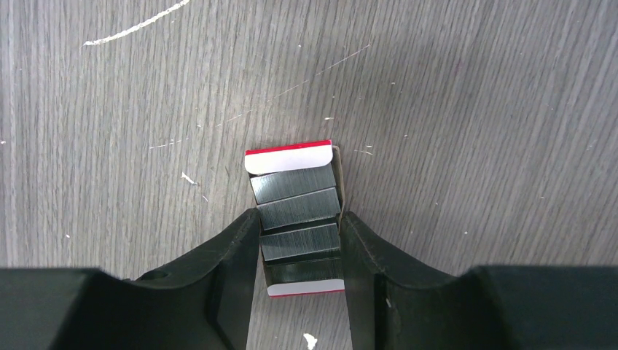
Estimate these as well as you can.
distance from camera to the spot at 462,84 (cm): 13.5
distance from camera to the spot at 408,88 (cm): 13.7
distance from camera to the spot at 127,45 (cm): 13.7
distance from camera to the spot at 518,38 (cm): 13.0
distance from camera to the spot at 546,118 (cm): 13.7
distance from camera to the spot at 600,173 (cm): 14.1
